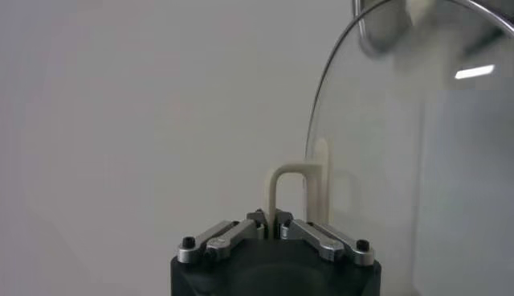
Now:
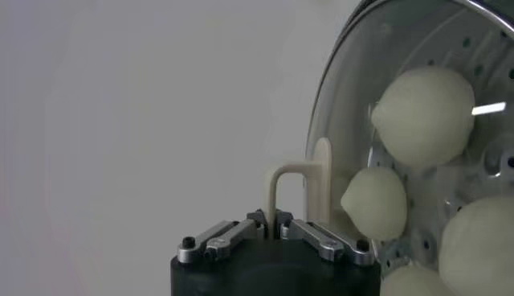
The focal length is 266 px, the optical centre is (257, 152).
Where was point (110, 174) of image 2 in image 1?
[177, 40]
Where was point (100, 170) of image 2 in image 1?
[169, 37]
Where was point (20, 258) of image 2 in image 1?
[107, 109]
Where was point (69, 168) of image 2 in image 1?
[144, 35]
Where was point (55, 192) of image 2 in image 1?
[133, 56]
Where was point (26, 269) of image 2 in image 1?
[111, 118]
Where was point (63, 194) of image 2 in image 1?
[139, 57]
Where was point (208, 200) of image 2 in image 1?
[259, 64]
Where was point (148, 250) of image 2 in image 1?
[207, 105]
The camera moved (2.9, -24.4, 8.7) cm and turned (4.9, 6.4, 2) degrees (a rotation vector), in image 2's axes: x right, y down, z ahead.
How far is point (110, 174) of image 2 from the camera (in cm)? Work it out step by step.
In image 1: (177, 40)
Lens distortion: small
Corrected for the turn = (177, 40) rotated by (-4.9, -6.4, -2) degrees = (143, 65)
Shift in y = 65 - 174 = -109 px
Pixels from centre = 65 - 152 = -87 px
Depth = (focal length × move down - pixels from centre × move ahead) / shift = (266 × (-24.4) - (-87) × 8.7) / (-109) = (-6490.4 - (-756.9)) / (-109) = -5733.5 / (-109) = 52.6 cm
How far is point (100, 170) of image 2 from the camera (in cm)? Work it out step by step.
In image 1: (169, 37)
Lens distortion: small
Corrected for the turn = (169, 37) rotated by (-4.9, -6.4, -2) degrees = (134, 62)
Shift in y = 62 - 170 = -108 px
Pixels from centre = 62 - 152 = -90 px
Depth = (focal length × move down - pixels from centre × move ahead) / shift = (266 × (-24.4) - (-90) × 8.7) / (-108) = (-6490.4 - (-783)) / (-108) = -5707.4 / (-108) = 52.8 cm
